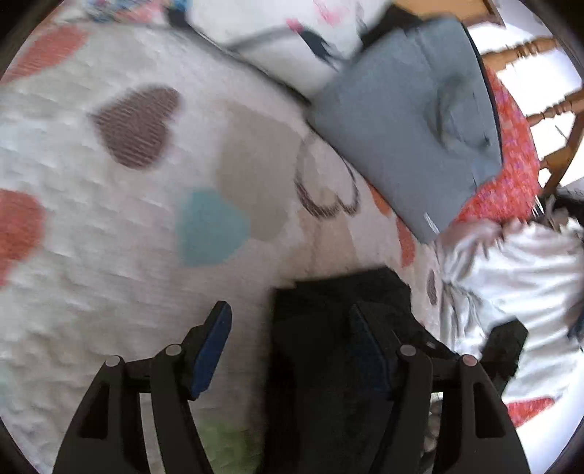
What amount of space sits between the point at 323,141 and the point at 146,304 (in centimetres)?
24.4

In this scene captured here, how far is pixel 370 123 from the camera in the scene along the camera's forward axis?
0.234 m

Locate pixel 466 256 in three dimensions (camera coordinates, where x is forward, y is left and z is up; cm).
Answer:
(46.8, -47.0, -2.9)

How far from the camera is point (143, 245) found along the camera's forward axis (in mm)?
107

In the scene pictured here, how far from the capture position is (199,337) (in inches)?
3.17

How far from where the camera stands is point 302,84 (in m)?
0.207

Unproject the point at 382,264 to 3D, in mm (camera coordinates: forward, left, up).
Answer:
(270, -117, -24)

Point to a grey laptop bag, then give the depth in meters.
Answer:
[408, 120], 0.233 meters

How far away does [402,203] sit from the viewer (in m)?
0.332

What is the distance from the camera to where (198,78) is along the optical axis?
0.479ft

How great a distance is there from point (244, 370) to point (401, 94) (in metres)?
0.325

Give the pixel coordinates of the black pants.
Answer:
(328,350)

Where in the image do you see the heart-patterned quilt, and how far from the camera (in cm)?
[109, 218], 9.5 cm

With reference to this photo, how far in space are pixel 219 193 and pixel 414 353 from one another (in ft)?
0.480

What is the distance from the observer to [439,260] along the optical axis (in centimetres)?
52.4

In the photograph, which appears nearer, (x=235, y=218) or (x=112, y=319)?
(x=112, y=319)

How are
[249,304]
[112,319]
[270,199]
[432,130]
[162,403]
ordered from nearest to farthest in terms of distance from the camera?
1. [162,403]
2. [112,319]
3. [249,304]
4. [270,199]
5. [432,130]

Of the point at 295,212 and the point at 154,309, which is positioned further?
the point at 295,212

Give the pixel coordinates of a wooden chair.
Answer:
[558, 109]

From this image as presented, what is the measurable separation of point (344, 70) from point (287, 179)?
0.499 ft

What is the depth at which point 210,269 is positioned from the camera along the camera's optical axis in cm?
13.2
